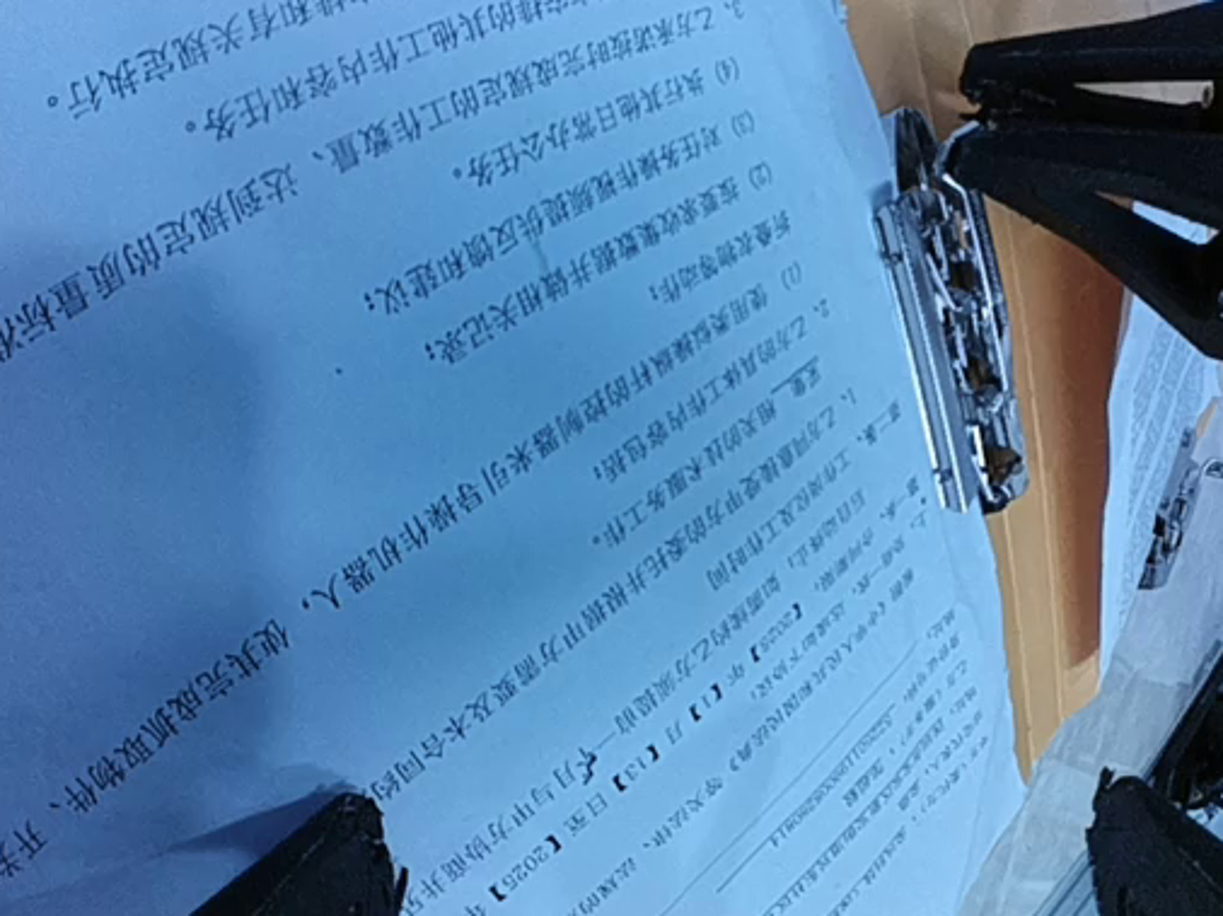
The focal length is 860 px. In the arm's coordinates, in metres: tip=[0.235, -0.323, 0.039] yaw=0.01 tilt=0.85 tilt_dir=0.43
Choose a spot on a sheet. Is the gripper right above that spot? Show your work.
Sheet: pixel (436, 431)
Spot straight below the gripper: (574, 751)
Gap right in the image ≈ -0.016 m
Gap up in the image ≈ 0.048 m
Image right, in the arm's axes = (cos(yaw), sin(yaw)) = (cos(0.01), sin(0.01)) = (1.000, 0.010)
Image up, in the arm's axes = (-sin(yaw), cos(yaw)) = (-0.010, 1.000)
Move = gap right × image right + gap up × image up = -0.016 × (1.000, 0.010) + 0.048 × (-0.010, 1.000) = (-0.016, 0.048) m
Target = tip + move = (0.235, -0.323) + (-0.016, 0.048) = (0.219, -0.275) m
Distance to move = √((-0.016)² + 0.048²) = 0.051 m
Lined up (within 0.02 m)? 0.051 ≥ 0.02, so no
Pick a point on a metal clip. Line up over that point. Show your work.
Metal clip: pixel (934, 230)
Spot straight below the gripper: (574, 751)
Gap right in the image ≈ 0.087 m
Gap up in the image ≈ 0.076 m
Image right, in the arm's axes = (cos(yaw), sin(yaw)) = (cos(0.01), sin(0.01)) = (1.000, 0.010)
Image up, in the arm's axes = (-sin(yaw), cos(yaw)) = (-0.010, 1.000)
Move = gap right × image right + gap up × image up = 0.087 × (1.000, 0.010) + 0.076 × (-0.010, 1.000) = (0.086, 0.077) m
Target = tip + move = (0.235, -0.323) + (0.086, 0.077) = (0.321, -0.246) m
Distance to move = √(0.086² + 0.077²) = 0.115 m
Lined up to begin with (within 0.02 m)? 0.115 ≥ 0.02, so no
